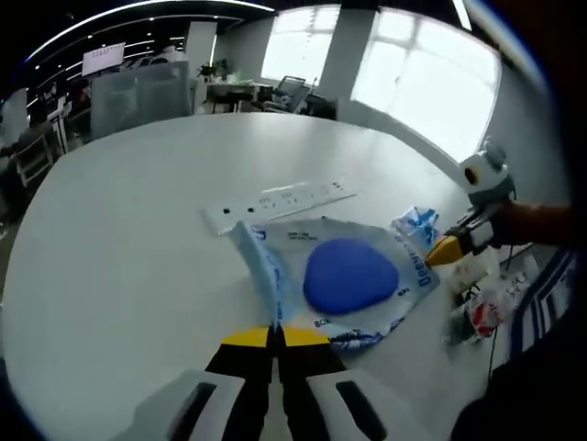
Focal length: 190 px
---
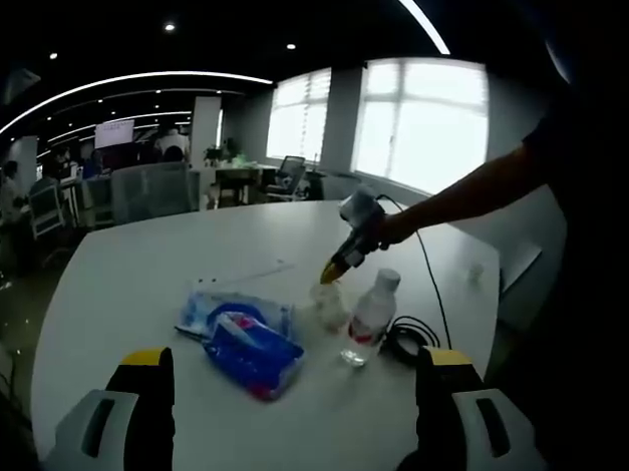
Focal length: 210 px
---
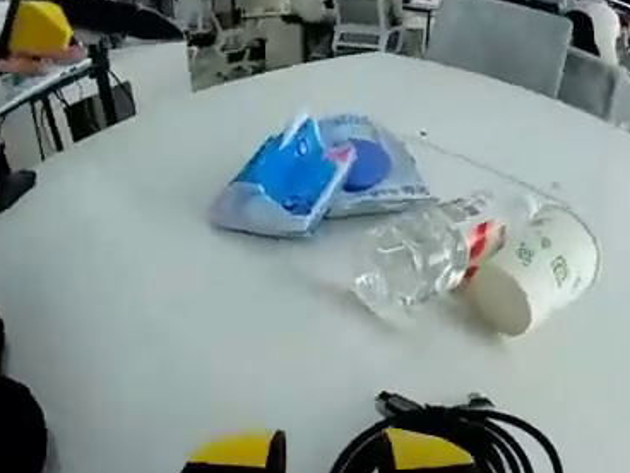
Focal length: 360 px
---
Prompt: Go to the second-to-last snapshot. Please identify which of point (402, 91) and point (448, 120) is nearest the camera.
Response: That would be point (448, 120).

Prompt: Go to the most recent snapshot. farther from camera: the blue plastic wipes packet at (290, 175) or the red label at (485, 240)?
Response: The blue plastic wipes packet, I'd say.

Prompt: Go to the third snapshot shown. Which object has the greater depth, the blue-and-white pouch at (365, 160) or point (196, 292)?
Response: It's the blue-and-white pouch at (365, 160).

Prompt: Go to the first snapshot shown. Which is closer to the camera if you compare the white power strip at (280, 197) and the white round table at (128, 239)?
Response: I'd say the white round table.

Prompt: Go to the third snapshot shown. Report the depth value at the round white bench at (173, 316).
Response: Somewhere near 24.8 cm.

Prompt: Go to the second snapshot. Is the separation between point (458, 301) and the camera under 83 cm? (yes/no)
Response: yes

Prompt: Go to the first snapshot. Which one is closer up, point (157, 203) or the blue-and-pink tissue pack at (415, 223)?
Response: Closer: point (157, 203)

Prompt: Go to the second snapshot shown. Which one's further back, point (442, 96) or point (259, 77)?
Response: Point (259, 77) lies farther out.

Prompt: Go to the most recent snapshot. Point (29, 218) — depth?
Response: Depth: 37.6 cm.

